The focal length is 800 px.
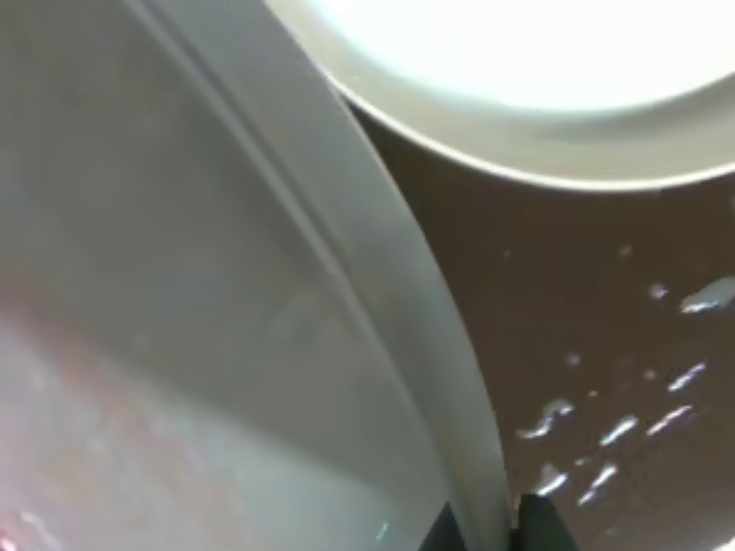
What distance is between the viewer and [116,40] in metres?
0.104

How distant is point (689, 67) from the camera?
0.589 ft

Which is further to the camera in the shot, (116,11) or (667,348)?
(667,348)

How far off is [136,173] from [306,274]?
0.028m

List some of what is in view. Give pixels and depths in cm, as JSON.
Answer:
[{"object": "dark rectangular tray", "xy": [704, 414], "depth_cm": 20.1}, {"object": "tilted pale green-grey plate", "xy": [40, 293], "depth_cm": 13.5}]

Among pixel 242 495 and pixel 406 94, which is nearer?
pixel 242 495

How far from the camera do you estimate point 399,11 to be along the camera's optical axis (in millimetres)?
178

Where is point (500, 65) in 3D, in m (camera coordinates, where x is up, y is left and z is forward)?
(0.049, -0.031, 0.180)

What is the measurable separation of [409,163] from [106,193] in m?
0.084

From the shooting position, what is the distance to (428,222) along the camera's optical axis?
0.190m

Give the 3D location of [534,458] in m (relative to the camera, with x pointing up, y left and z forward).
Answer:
(-0.047, -0.043, 0.202)

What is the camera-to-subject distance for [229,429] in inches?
5.15

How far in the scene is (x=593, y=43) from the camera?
178mm

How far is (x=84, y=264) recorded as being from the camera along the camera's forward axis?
128 millimetres

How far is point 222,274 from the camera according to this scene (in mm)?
117

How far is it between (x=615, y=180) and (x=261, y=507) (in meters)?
0.105

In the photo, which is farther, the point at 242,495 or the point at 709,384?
the point at 709,384
